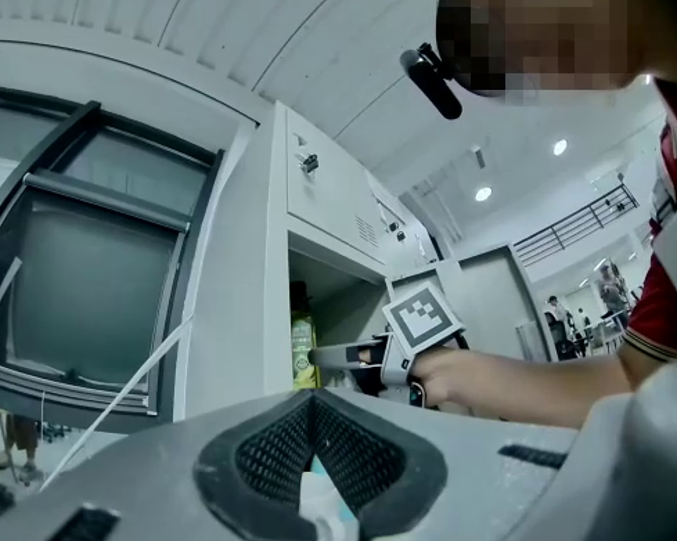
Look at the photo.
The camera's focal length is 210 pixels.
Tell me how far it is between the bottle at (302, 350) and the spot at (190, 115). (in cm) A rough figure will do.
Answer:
153cm
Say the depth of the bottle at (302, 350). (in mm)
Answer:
That's 317mm.
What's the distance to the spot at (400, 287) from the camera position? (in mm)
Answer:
429mm.
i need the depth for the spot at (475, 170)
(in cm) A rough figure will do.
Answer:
Somewhere near 450cm.
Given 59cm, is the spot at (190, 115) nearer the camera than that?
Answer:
no
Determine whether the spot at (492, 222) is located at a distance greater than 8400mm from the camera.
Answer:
no
